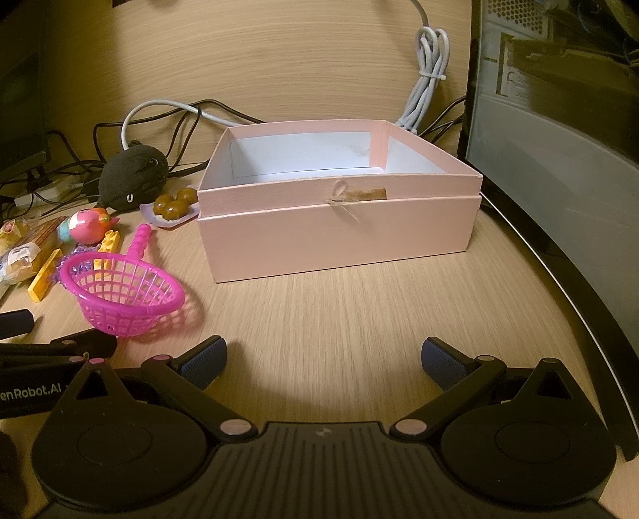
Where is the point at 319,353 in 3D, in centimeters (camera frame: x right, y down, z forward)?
(-0.3, 4.3, 15.5)

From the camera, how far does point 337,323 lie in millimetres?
172

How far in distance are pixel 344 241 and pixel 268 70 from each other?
28.8 cm

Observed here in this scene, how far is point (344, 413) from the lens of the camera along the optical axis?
0.420ft

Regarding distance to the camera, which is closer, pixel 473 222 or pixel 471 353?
pixel 471 353

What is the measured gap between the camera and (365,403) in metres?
0.132

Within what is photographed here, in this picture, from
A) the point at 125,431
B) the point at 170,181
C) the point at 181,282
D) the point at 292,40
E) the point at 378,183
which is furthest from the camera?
the point at 170,181

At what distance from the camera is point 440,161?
0.236 m

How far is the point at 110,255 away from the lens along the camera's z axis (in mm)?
168

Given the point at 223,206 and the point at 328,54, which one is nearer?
the point at 223,206

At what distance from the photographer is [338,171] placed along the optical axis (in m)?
0.351

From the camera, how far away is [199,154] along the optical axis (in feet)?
1.293

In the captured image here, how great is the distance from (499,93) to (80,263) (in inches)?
16.34

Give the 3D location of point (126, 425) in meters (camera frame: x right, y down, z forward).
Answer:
(-0.043, 0.033, 0.048)

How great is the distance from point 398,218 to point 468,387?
14.2cm

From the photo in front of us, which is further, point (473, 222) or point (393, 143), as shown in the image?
point (393, 143)

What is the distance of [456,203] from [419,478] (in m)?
0.191

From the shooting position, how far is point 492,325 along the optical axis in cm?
16.7

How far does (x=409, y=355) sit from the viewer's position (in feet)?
0.504

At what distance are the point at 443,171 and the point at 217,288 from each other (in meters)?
0.205

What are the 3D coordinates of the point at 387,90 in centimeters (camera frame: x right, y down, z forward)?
(8.3, -24.2, 33.9)

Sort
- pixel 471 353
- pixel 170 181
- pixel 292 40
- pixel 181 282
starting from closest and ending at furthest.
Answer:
pixel 471 353, pixel 181 282, pixel 292 40, pixel 170 181

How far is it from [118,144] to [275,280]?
40.7cm
